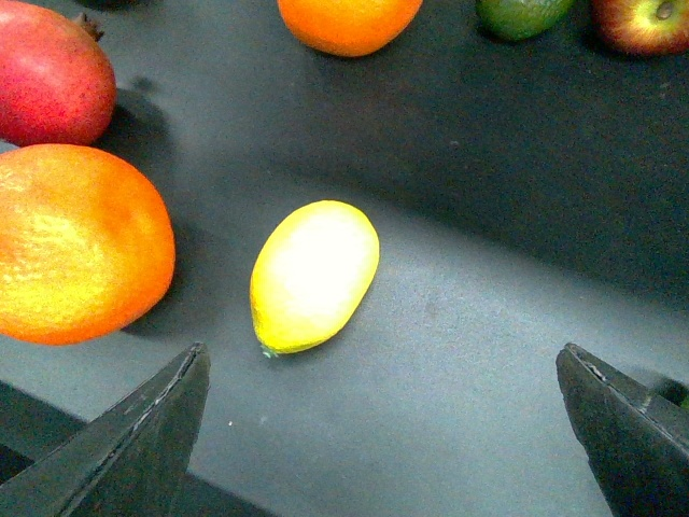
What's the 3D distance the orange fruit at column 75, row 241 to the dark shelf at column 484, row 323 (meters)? Between the orange fruit at column 75, row 241 and the dark shelf at column 484, row 323, the distance is 0.201 meters.
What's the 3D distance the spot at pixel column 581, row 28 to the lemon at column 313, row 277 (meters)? Between the spot at pixel column 581, row 28 and the lemon at column 313, row 277, the distance is 0.266 meters.
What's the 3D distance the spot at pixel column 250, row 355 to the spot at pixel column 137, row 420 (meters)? Between the spot at pixel column 250, row 355 and the spot at pixel column 137, row 420, the distance is 0.165 meters.
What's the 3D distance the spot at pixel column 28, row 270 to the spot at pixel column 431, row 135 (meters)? Between the spot at pixel column 28, row 270 and the spot at pixel column 431, row 135, the distance is 0.226 meters.
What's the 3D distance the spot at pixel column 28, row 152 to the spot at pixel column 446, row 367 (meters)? Between the spot at pixel column 28, row 152 and the spot at pixel column 446, row 367, the distance is 0.222 meters.
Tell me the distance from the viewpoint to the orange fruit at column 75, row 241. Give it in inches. The z-distance from the camera to the orange fruit at column 75, row 241 is 6.9 inches.
